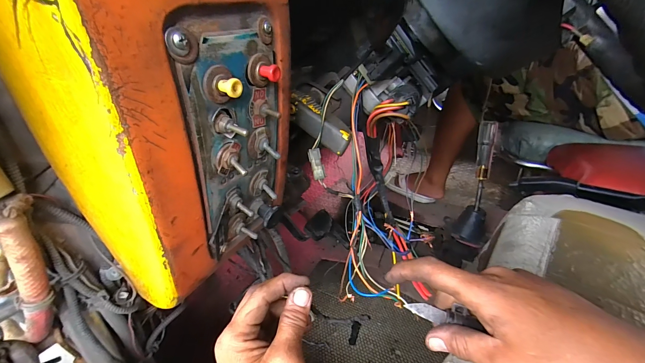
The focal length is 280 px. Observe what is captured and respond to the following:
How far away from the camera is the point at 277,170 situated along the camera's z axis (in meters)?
0.317

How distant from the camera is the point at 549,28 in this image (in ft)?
0.673

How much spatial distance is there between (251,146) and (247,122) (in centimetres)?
2.4

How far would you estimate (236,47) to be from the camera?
8.14 inches

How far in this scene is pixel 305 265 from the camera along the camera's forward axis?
2.744 feet

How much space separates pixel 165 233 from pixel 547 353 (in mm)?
264

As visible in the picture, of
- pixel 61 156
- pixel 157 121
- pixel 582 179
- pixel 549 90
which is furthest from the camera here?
pixel 549 90

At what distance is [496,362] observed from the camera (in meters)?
0.193

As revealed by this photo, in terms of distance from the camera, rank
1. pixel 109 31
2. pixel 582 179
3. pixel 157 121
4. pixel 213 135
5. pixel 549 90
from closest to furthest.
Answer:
1. pixel 109 31
2. pixel 157 121
3. pixel 213 135
4. pixel 582 179
5. pixel 549 90

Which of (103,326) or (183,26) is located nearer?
(183,26)

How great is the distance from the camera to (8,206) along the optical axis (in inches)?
8.25

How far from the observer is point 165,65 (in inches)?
6.55

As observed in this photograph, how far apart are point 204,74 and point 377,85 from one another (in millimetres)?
210

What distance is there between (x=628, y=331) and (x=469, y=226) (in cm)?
66.5

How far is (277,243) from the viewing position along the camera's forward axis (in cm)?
47.7

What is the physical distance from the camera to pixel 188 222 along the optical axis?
225 millimetres

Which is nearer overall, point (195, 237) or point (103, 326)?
point (195, 237)

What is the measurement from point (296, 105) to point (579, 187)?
56.0 centimetres

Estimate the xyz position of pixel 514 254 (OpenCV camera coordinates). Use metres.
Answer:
(0.260, 0.098, 0.386)

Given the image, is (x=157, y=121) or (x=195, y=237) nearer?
(x=157, y=121)

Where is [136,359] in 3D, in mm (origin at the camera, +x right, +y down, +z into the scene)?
(-227, 217, 348)

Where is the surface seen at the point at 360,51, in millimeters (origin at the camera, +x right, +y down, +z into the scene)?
(39, -130, 287)

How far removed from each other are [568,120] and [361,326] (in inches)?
30.06
